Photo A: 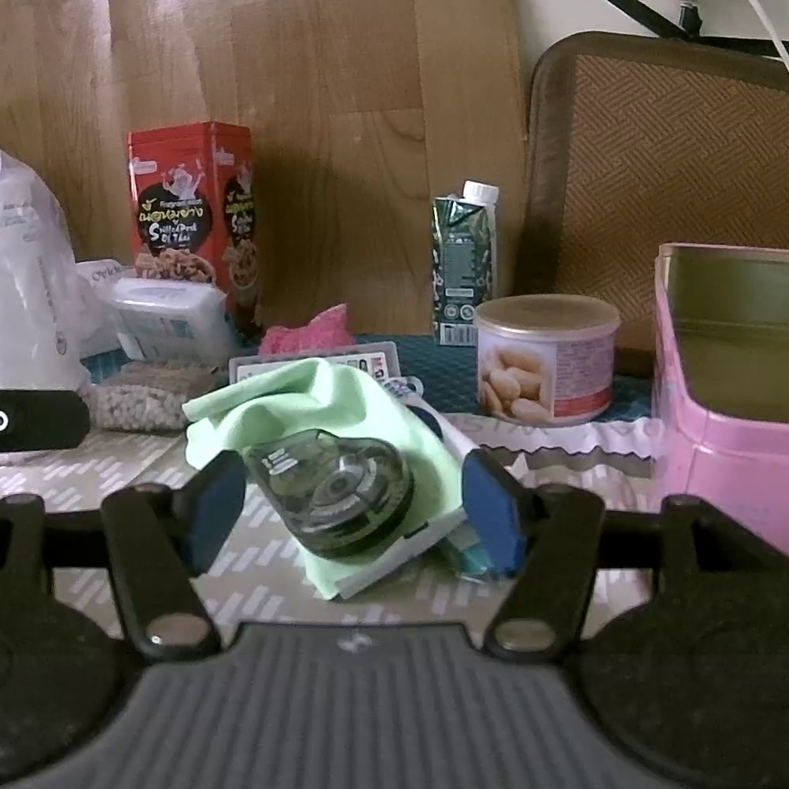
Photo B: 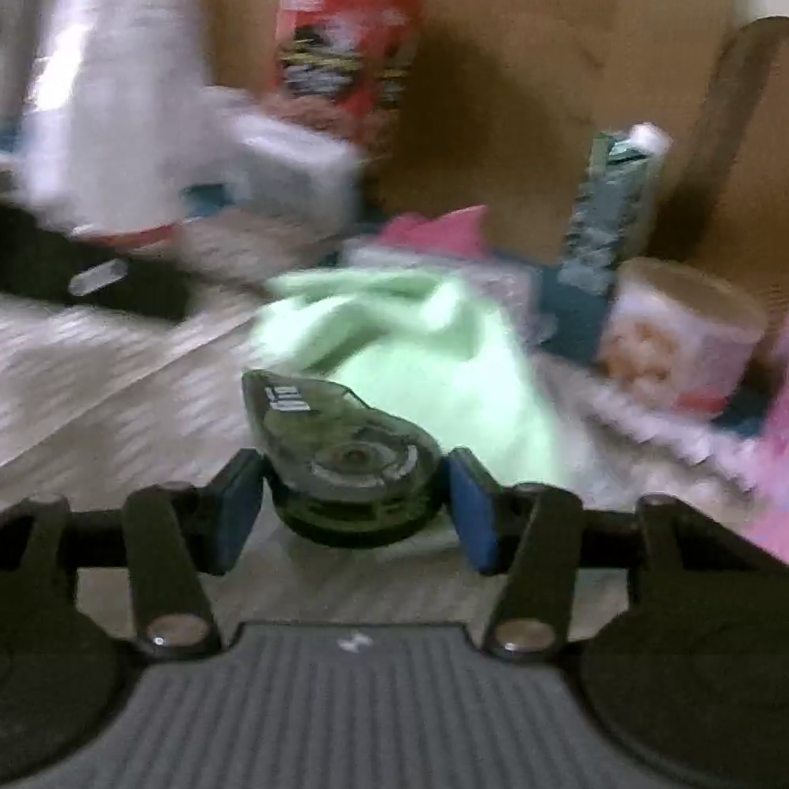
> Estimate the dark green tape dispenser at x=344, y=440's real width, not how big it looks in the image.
0.040m.
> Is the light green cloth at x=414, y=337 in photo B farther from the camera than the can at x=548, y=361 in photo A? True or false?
False.
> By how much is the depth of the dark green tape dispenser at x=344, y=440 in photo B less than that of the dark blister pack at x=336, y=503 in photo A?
0.062m.
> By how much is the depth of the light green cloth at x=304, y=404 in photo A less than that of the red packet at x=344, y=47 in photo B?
0.139m.
